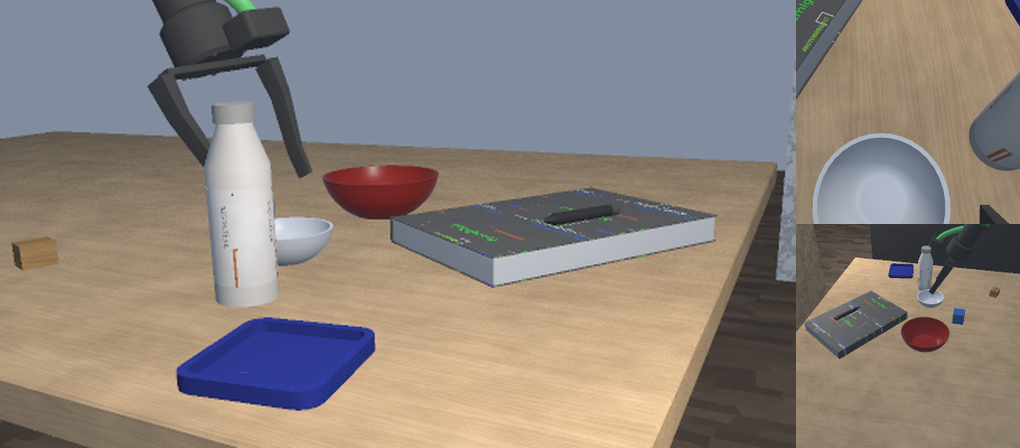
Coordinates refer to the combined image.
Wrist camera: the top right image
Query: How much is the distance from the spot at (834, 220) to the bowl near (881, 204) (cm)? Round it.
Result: Approximately 3 cm.
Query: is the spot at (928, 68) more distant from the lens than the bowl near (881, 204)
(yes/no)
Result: yes
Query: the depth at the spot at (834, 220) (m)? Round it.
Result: The depth is 0.15 m.
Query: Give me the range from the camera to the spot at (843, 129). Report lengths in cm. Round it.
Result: 19 cm or so.
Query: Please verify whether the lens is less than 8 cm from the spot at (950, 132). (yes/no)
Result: no
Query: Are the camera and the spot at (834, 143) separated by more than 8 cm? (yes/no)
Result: yes
